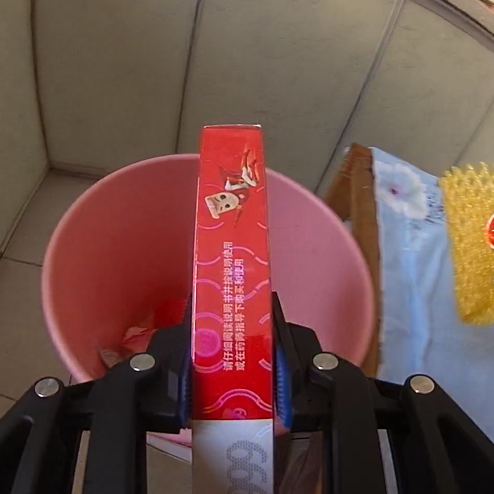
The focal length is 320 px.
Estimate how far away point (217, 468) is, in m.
0.069
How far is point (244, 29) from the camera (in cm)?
56.1
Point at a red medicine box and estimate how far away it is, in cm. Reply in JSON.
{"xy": [231, 264], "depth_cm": 9.7}
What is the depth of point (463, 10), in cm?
44.9
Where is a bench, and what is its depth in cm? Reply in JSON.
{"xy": [470, 338], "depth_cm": 21.6}
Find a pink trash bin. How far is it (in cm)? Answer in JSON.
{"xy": [113, 264], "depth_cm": 26.4}
